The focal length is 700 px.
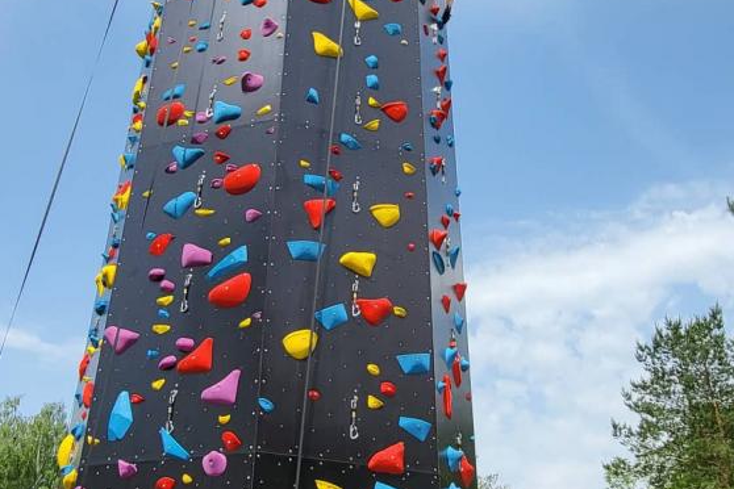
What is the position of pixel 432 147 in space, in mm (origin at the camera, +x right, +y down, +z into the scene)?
(526, -784, 5654)

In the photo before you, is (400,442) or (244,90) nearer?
(400,442)

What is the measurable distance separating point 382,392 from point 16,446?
60.8 feet

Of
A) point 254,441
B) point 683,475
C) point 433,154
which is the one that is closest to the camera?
point 254,441

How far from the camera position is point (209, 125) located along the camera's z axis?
5.12 metres

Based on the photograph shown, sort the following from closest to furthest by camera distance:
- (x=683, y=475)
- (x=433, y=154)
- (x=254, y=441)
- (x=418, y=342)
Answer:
1. (x=254, y=441)
2. (x=418, y=342)
3. (x=433, y=154)
4. (x=683, y=475)

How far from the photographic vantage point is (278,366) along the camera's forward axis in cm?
415

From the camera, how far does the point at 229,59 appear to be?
5363mm

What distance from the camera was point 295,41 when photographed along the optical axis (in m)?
5.32

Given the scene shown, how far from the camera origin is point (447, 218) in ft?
18.3

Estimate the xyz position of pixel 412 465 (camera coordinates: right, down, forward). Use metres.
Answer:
(0.28, 1.35, 4.28)

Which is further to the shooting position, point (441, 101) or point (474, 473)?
point (441, 101)

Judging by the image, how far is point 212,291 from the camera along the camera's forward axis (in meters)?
4.45

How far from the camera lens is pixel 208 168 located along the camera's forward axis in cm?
495

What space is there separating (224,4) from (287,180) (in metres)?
1.94

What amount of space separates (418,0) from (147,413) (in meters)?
4.20

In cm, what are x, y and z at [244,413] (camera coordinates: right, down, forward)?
(-71, 97, 400)

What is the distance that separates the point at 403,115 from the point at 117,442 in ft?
10.3

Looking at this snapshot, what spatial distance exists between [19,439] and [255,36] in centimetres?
1855

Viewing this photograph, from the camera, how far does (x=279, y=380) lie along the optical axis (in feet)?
13.5

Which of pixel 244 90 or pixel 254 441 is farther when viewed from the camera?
pixel 244 90

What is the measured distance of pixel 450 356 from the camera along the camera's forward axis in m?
4.95

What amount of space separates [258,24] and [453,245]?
2.33 m
